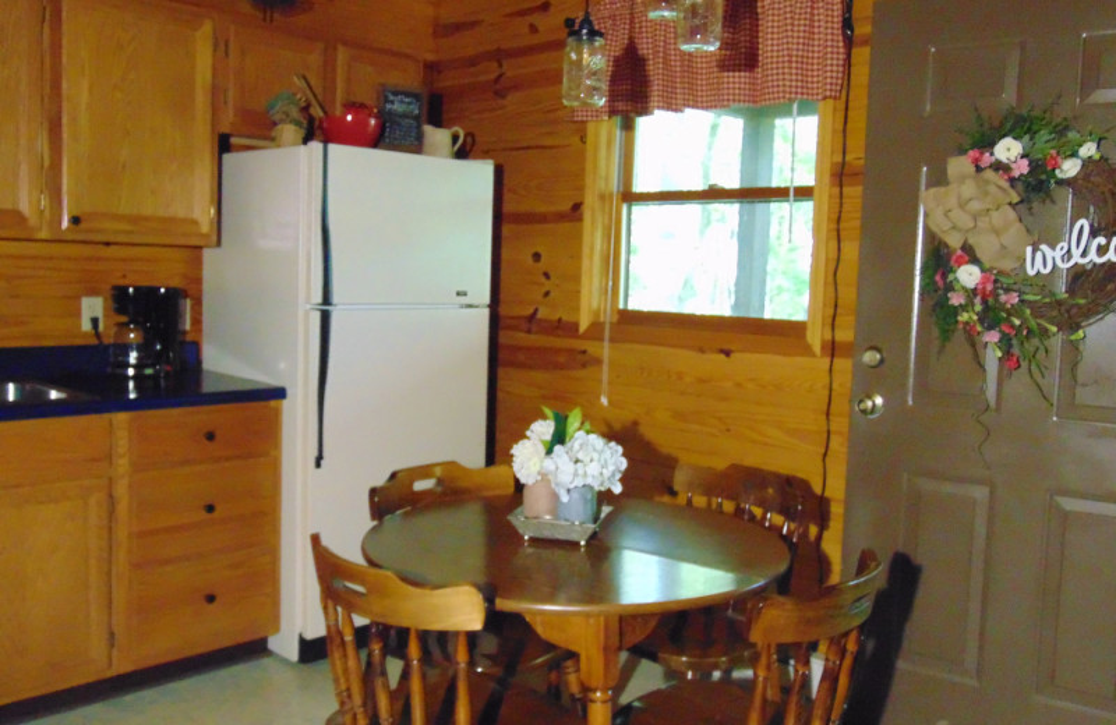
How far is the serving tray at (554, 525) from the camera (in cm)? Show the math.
Edge pixels: (507, 516), (609, 514)
Actual span: about 21.0 cm
Span in the image = sqrt((609 - 507)^2 + (516 - 514)^2) = 102 px
Focal length: about 1040 px
Depth = focal length * actual span / span in the image = 1040 * 21.0 / 102 = 214.1 cm
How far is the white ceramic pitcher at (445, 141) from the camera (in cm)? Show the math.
Edge pixels: (422, 139), (464, 139)
Actual span: about 15.0 cm
Span in the image = 464 - 422 = 42 px
Depth = focal length * actual span / span in the image = 1040 * 15.0 / 42 = 371.4 cm
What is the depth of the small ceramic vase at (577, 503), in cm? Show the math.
Edge pixels: (556, 505), (599, 505)
Actual span: about 8.9 cm
Span in the image = 599 - 556 = 43 px
Depth = focal length * actual span / span in the image = 1040 * 8.9 / 43 = 215.3 cm
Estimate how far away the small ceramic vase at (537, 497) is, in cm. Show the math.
Edge pixels: (542, 476), (542, 518)
Actual span: about 8.8 cm
Span in the image = 518 - 476 = 42 px
Depth = focal length * actual span / span in the image = 1040 * 8.8 / 42 = 217.9 cm
